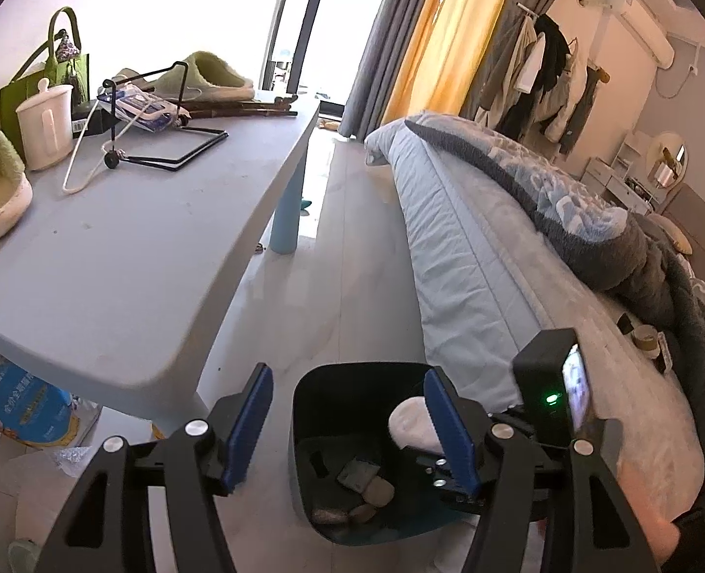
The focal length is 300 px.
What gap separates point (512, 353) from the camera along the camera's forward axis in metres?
0.326

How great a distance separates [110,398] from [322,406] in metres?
0.339

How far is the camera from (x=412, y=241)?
714 millimetres

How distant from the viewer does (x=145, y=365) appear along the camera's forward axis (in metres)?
0.126

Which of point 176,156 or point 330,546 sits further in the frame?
point 330,546

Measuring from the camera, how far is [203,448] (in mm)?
65

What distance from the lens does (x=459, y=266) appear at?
0.488m

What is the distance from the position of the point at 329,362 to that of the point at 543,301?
0.485m

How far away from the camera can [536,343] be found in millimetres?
156

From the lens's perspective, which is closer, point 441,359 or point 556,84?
point 441,359

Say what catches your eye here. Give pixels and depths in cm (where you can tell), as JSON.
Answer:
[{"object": "sock", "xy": [410, 421], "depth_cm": 24.0}, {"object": "bed", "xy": [496, 273], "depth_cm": 40.8}, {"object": "black trash bin", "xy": [311, 400], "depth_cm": 38.0}, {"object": "light blue table", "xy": [120, 262], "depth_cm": 16.5}, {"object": "white cup", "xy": [46, 125]}]

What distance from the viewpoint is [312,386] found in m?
0.358

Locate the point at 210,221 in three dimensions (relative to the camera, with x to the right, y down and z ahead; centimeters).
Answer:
(-11.4, -5.3, 21.9)

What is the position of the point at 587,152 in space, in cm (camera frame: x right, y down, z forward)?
(198.4, -114.6, 176.2)

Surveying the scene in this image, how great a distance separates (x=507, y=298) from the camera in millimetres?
369

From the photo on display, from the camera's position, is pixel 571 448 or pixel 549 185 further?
pixel 549 185

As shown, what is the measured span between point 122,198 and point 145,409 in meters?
0.198

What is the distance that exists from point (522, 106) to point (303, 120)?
1661mm
